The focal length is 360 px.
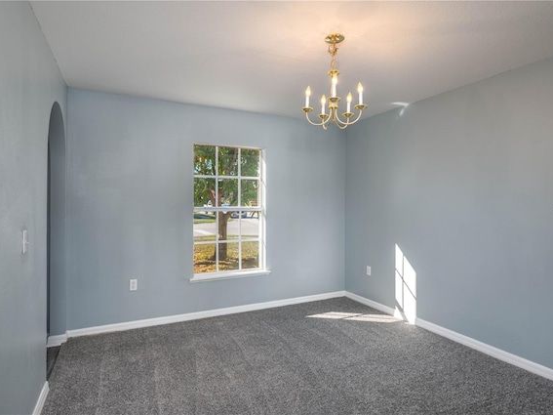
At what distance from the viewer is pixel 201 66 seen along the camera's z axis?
2.96 meters

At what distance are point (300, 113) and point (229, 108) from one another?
0.89m

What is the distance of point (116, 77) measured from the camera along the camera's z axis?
3.22m

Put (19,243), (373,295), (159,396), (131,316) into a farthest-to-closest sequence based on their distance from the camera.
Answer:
(373,295), (131,316), (159,396), (19,243)

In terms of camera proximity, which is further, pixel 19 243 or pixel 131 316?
pixel 131 316

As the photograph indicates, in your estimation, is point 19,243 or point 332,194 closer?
point 19,243

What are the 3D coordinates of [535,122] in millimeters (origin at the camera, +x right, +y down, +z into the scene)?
(2066, -676, 2861)

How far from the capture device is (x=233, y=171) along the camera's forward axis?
14.5 ft

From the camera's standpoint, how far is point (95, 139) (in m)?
3.61

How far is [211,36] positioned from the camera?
2424 mm

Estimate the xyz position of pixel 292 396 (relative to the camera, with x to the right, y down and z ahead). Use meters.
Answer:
(0.11, 1.31, 2.48)

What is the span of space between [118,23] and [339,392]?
288 centimetres

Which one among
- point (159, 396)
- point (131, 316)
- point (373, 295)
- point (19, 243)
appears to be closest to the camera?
point (19, 243)

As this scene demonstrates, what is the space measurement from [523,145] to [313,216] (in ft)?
8.28

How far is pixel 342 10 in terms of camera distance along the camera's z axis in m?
2.09

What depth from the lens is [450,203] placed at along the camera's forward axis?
3.60 meters

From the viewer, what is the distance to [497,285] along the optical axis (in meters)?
3.16

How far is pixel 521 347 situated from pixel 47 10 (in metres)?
4.19

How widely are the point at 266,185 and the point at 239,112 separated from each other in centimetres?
94

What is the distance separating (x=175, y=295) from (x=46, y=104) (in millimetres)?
2319

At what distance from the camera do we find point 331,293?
4.98m

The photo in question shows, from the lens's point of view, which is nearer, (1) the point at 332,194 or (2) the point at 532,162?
(2) the point at 532,162

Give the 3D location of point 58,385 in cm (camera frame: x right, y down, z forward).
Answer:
(-160, 130, 263)
